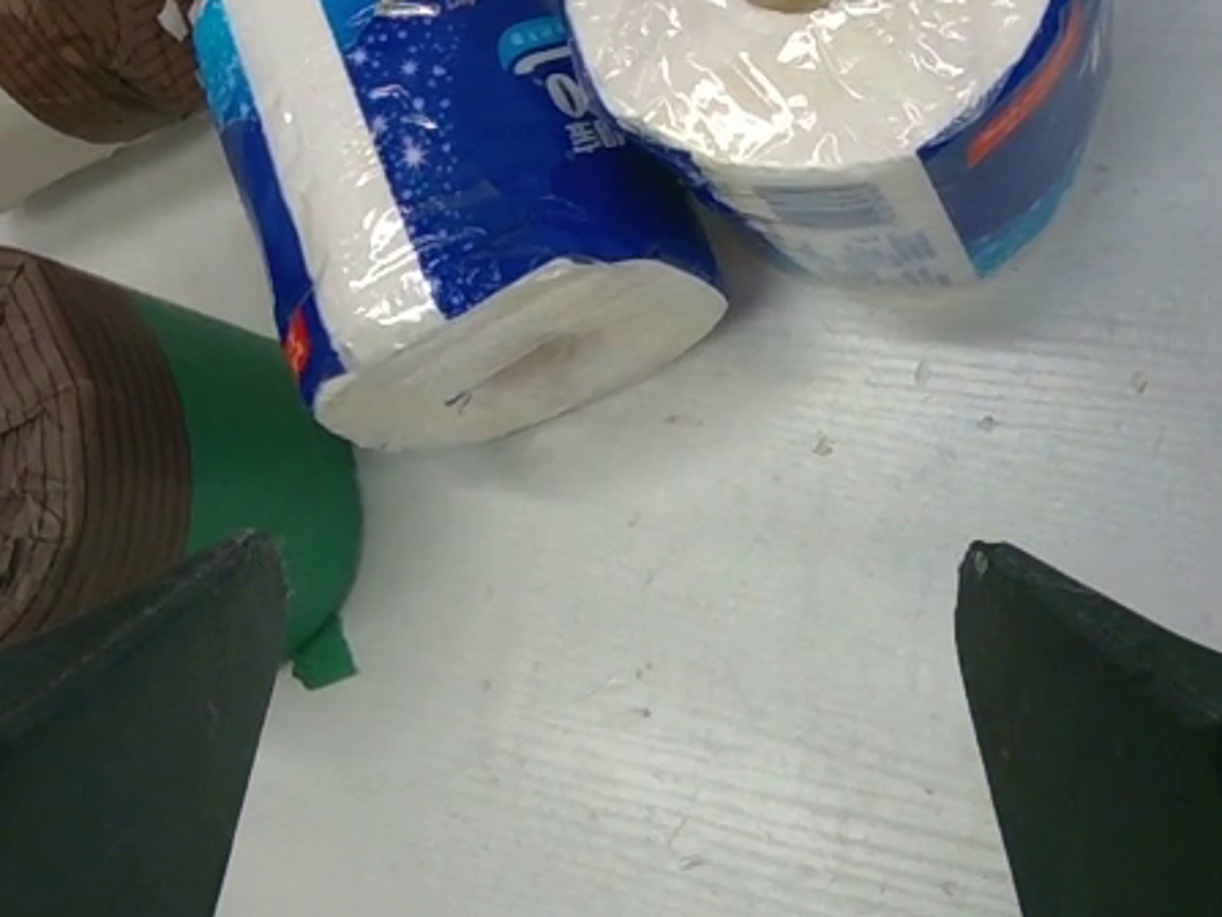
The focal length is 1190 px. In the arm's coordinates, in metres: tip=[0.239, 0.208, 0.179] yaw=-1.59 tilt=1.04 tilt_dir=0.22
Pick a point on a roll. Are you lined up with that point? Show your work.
Roll: at (484, 238)
Where the gripper would land, going straight down: (881, 556)
Offset right in the image ~ -0.063 m
Offset up in the image ~ 0.068 m
Image right, in the arm's axes = (cos(yaw), sin(yaw)) = (cos(-1.59), sin(-1.59)) = (-0.019, -1.000)
Image up, in the arm's axes = (-sin(yaw), cos(yaw)) = (1.000, -0.019)
Move = offset right * image right + offset up * image up = -0.063 * (-0.019, -1.000) + 0.068 * (1.000, -0.019) = (0.069, 0.062) m
Target = tip + move = (0.239, 0.208) + (0.069, 0.062) = (0.308, 0.270) m
Length of the move = sqrt(0.069**2 + 0.062**2) = 0.093 m
Lined up (within 0.02 m)? 0.093 >= 0.02, so no
